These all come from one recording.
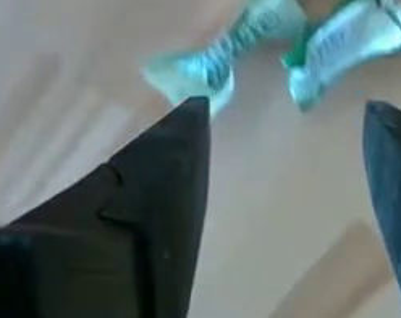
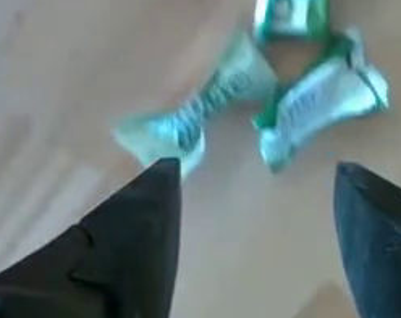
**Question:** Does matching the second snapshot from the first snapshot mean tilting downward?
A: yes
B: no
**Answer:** B: no

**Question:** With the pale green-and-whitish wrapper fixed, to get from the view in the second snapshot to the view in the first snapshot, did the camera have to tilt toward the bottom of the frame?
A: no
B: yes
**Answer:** B: yes

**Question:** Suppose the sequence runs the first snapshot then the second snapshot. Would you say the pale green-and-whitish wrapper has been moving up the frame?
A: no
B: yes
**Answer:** A: no

